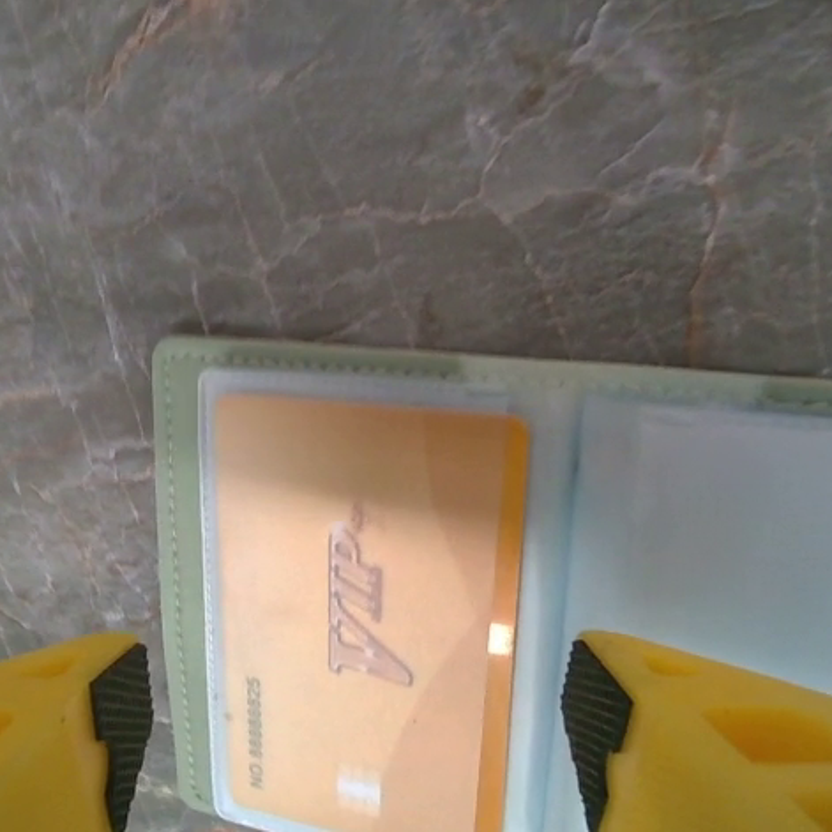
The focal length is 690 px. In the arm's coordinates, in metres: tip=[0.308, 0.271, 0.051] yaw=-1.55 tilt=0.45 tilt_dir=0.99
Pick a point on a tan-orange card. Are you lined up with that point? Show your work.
Tan-orange card: pixel (363, 603)
Where the gripper would land: (412, 580)
Gap right in the picture ≈ -0.008 m
Gap up in the picture ≈ -0.006 m
Picture right, in the arm's axes = (cos(yaw), sin(yaw)) = (cos(-1.55), sin(-1.55)) = (0.021, -1.000)
Picture up, in the arm's axes = (-sin(yaw), cos(yaw)) = (1.000, 0.021)
Move = gap right × picture right + gap up × picture up = -0.008 × (0.021, -1.000) + (-0.006) × (1.000, 0.021) = (-0.006, 0.008) m
Target = tip + move = (0.308, 0.271) + (-0.006, 0.008) = (0.302, 0.279) m
Distance to move = √((-0.006)² + 0.008²) = 0.010 m
Lined up (within 0.02 m)? 0.010 < 0.02, so yes
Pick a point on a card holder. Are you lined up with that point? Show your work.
Card holder: pixel (179, 513)
Where the gripper would land: (412, 580)
Gap right in the picture ≈ -0.047 m
Gap up in the picture ≈ 0.005 m
Picture right, in the arm's axes = (cos(yaw), sin(yaw)) = (cos(-1.55), sin(-1.55)) = (0.021, -1.000)
Picture up, in the arm's axes = (-sin(yaw), cos(yaw)) = (1.000, 0.021)
Move = gap right × picture right + gap up × picture up = -0.047 × (0.021, -1.000) + 0.005 × (1.000, 0.021) = (0.004, 0.047) m
Target = tip + move = (0.308, 0.271) + (0.004, 0.047) = (0.312, 0.318) m
Distance to move = √(0.004² + 0.047²) = 0.047 m
Lined up (within 0.02 m)? 0.047 ≥ 0.02, so no
